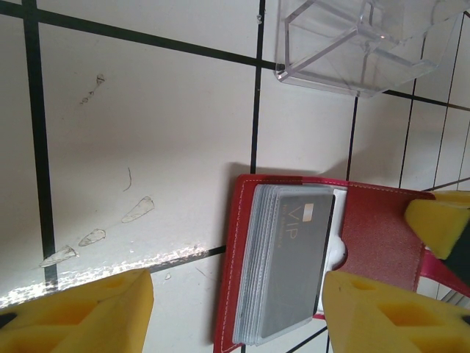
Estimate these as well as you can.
L/R of the grey VIP card w.r.t. gripper: Right
TCP lateral offset to the credit cards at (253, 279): Right: 1 cm
the grey VIP card distance along gripper axis: 7 cm
